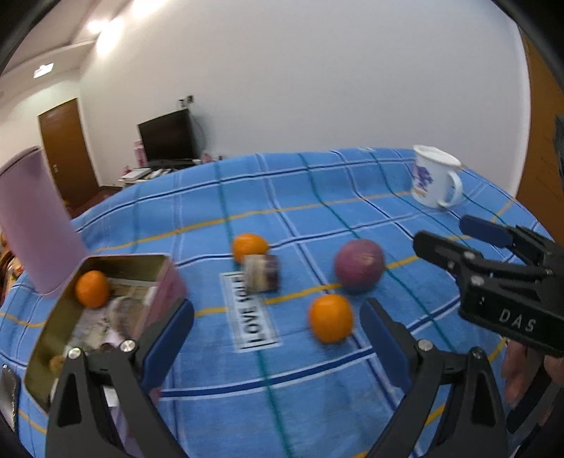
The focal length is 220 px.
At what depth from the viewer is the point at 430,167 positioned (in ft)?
0.912

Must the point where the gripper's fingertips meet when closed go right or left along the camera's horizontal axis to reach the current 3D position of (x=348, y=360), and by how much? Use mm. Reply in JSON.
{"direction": "right", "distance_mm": 57}

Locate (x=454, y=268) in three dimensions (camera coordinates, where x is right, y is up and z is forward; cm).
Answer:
(10.0, -1.5, 8.9)

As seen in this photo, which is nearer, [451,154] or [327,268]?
[327,268]

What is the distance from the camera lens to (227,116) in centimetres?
138.5

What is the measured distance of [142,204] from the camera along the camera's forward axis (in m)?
0.316

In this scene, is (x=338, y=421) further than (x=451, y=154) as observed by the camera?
No

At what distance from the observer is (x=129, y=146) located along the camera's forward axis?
6.688ft

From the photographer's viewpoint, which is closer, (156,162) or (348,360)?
(348,360)

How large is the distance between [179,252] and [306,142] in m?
1.251

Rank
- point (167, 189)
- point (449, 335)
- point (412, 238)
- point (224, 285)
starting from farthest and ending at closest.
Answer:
point (167, 189), point (412, 238), point (224, 285), point (449, 335)

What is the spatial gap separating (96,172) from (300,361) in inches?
180.54

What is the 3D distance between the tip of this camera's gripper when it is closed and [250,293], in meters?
0.082

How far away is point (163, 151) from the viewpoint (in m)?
1.662

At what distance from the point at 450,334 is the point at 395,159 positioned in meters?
0.376

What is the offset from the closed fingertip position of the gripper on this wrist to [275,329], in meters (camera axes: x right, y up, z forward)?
(0.000, -0.041, 0.043)

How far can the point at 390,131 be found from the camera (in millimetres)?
1010

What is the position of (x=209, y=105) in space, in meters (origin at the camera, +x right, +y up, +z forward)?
(-0.518, 1.050, 1.378)

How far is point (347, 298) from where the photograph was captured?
0.625 ft

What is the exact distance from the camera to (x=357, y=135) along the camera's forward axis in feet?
3.663

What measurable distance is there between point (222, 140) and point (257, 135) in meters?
0.325

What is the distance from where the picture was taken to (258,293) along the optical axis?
207 millimetres

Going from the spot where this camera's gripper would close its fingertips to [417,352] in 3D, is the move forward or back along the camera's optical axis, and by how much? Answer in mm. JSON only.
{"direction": "back", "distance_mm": 70}

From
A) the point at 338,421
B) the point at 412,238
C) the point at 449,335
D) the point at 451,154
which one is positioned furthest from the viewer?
the point at 451,154

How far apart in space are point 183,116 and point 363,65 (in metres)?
1.321

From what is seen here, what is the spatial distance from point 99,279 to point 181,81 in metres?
1.878

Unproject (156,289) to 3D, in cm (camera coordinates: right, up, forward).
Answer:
(-9.8, -4.0, 15.5)
